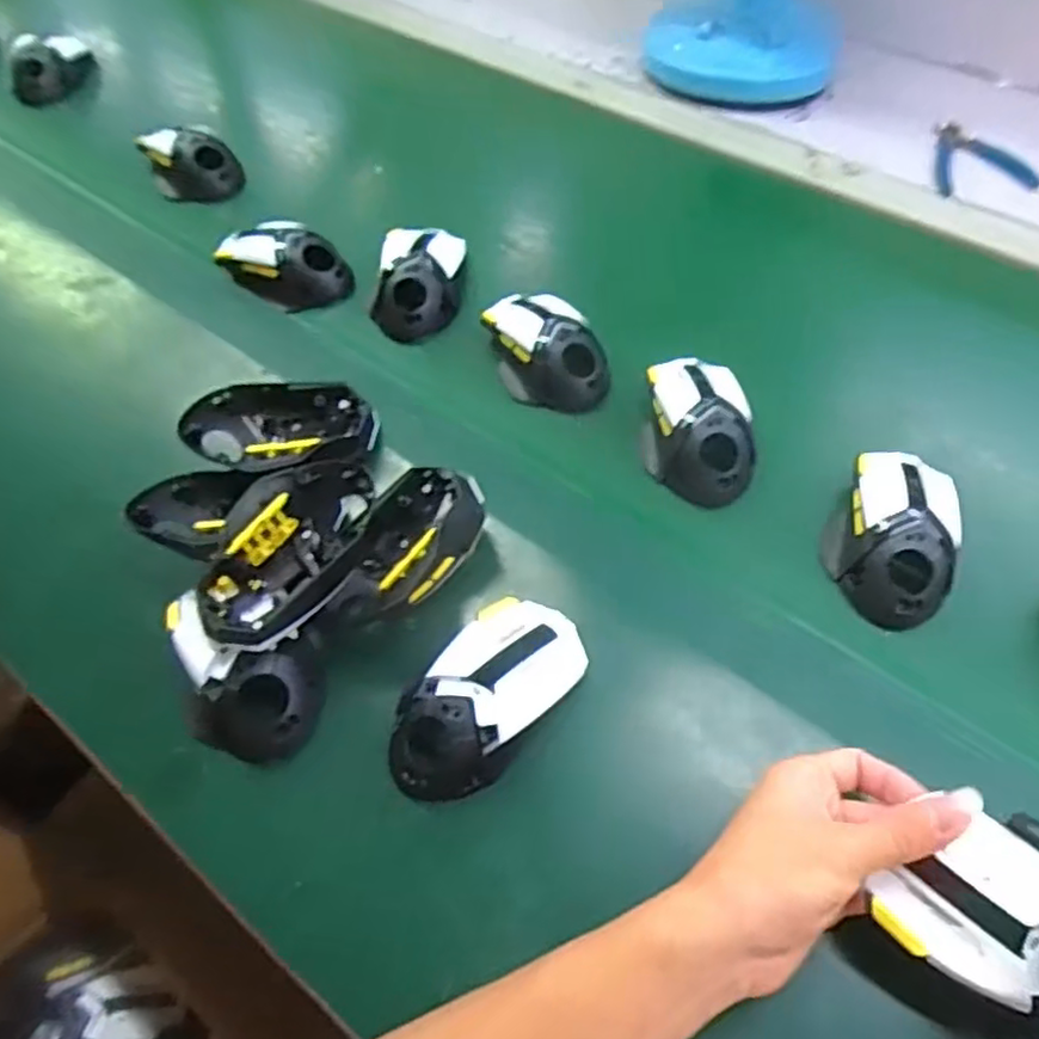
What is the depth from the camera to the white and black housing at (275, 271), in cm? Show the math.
Opposite edges: (232, 232), (345, 298)
Actual span parallel to the image plane ≈ 10.8 cm
Span in pixels = √((345 − 232)² + (298 − 232)²) = 131 px
Focal length ≈ 780 px
Depth = focal length × actual span ÷ span in pixels = 780 × 10.8 ÷ 131 = 64.3 cm
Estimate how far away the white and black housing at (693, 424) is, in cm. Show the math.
Opposite edges: (699, 359), (700, 507)
Actual span parallel to the image plane ≈ 10.0 cm
Span in pixels = √((700 − 699)² + (507 − 359)²) = 148 px
Depth = focal length × actual span ÷ span in pixels = 780 × 10.0 ÷ 148 = 52.7 cm
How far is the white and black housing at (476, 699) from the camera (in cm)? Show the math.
Opposite edges: (557, 610), (402, 792)
Actual span parallel to the image plane ≈ 13.1 cm
Span in pixels = √((557 − 402)² + (792 − 610)²) = 239 px
Depth = focal length × actual span ÷ span in pixels = 780 × 13.1 ÷ 239 = 42.8 cm
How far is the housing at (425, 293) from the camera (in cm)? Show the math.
Opposite edges: (418, 228), (418, 343)
Actual span parallel to the image plane ≈ 9.2 cm
Span in pixels = 343 − 228 = 115 px
Depth = focal length × actual span ÷ span in pixels = 780 × 9.2 ÷ 115 = 62.4 cm
